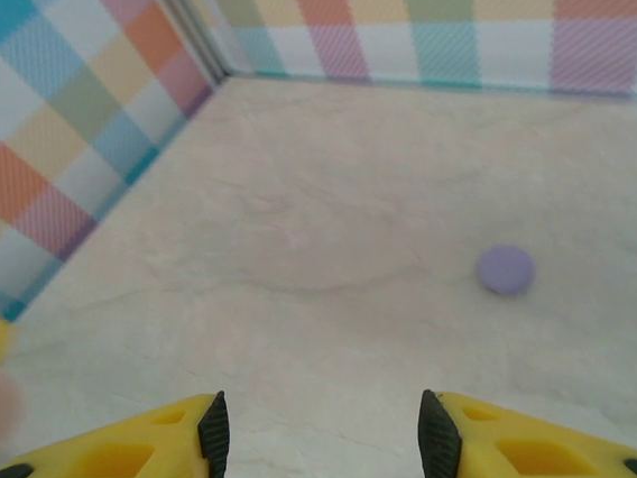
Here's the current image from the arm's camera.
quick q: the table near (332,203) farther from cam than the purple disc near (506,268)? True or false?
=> True.
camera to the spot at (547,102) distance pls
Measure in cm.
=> 52.8 cm.
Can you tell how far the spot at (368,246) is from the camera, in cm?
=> 49.5 cm.
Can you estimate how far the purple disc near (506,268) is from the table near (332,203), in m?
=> 0.226 m.
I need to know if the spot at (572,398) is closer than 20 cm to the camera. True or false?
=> False.
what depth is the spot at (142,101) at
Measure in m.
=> 0.783 m.
